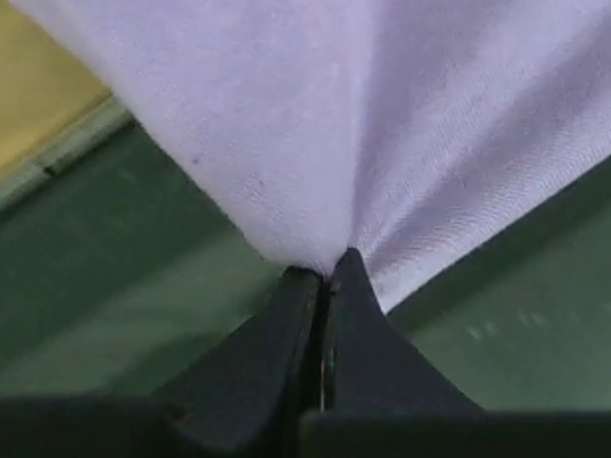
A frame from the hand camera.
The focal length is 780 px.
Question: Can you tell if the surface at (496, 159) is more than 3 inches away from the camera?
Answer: yes

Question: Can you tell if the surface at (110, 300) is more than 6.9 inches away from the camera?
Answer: yes

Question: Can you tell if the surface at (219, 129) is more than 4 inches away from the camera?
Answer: yes

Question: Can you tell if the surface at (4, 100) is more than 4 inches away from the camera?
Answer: yes

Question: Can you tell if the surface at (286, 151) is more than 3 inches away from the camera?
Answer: yes

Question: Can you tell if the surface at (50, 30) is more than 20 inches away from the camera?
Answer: no

